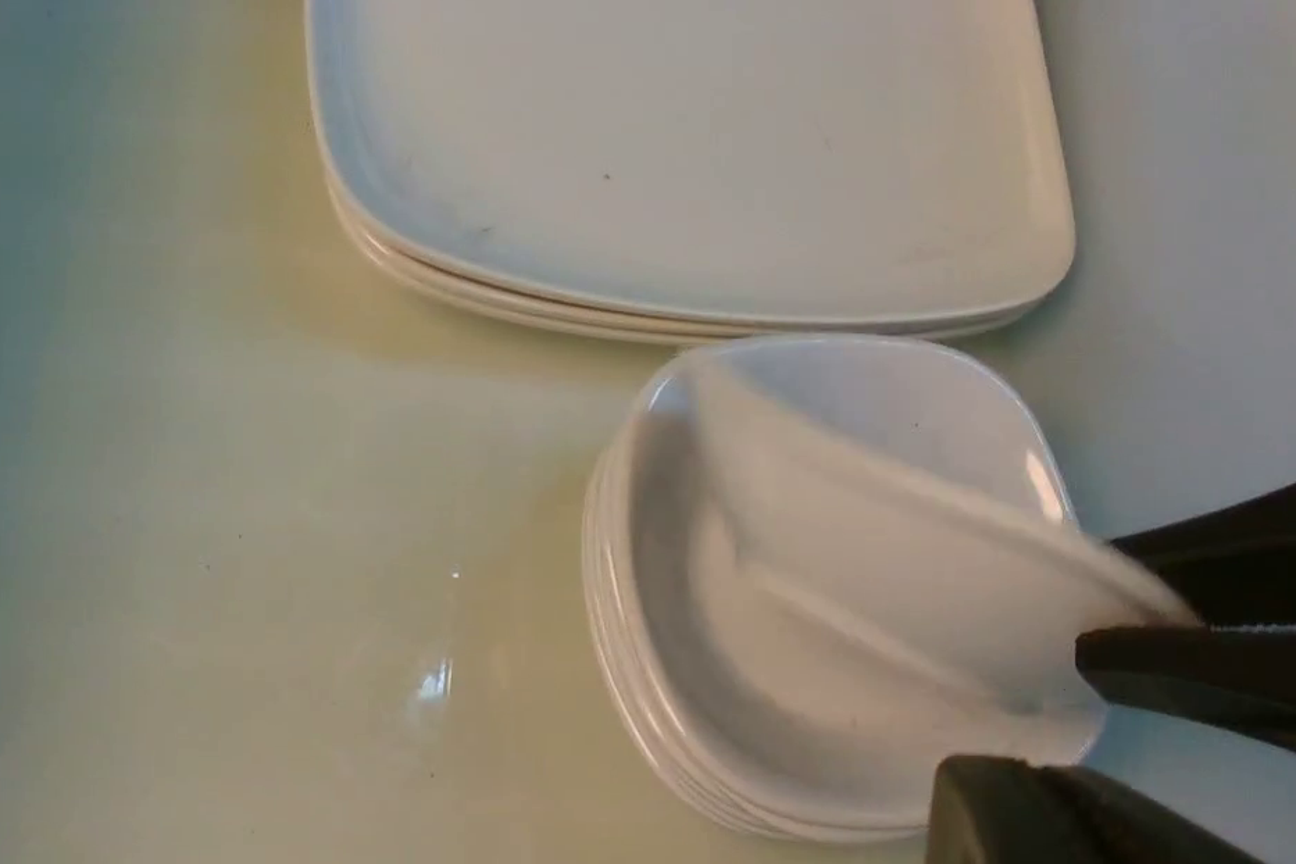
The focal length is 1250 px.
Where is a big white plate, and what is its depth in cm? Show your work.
Pixel: (742, 161)
Edge pixels: (327, 162), (1060, 162)
Size in pixels = 1060 - 327 = 733 px
Real size: about 22.9 cm
Depth = focal length * real size / size in pixels = 1250 * 22.9 / 733 = 39.1 cm
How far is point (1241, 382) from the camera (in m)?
0.405
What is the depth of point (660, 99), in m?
0.386
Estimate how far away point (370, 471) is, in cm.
35.3
